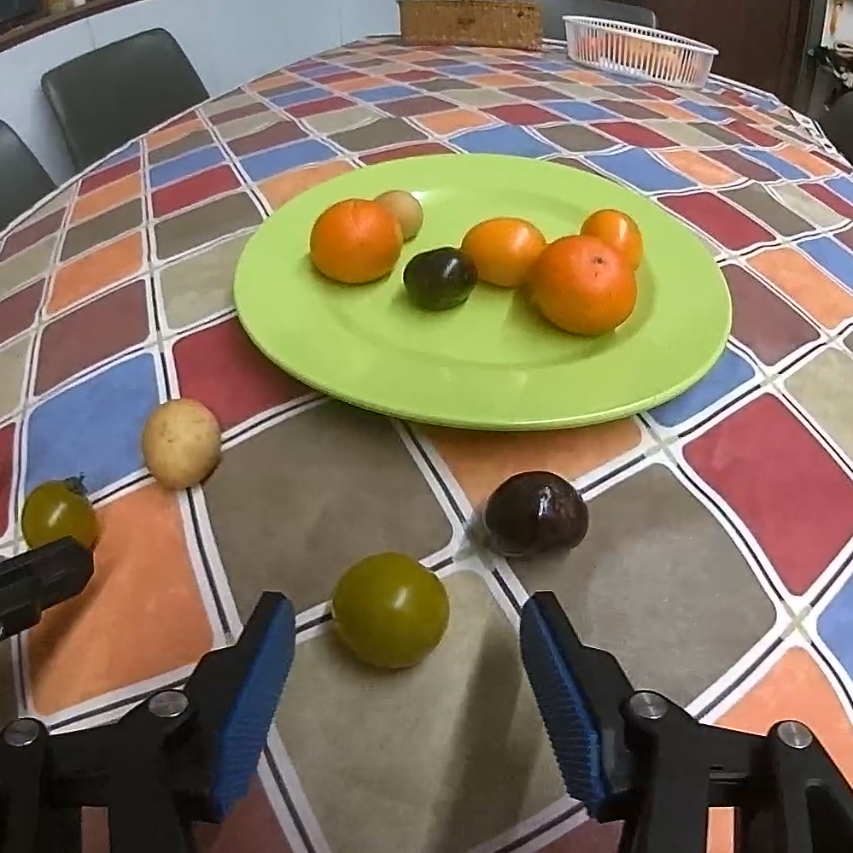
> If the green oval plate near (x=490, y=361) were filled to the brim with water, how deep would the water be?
1.6 cm
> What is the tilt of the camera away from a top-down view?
41 degrees
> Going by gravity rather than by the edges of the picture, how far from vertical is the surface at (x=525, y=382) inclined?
70 degrees
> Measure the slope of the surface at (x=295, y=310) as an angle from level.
18 degrees
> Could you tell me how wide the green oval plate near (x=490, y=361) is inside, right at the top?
19.8 cm
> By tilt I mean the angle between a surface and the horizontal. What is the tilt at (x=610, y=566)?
0 degrees
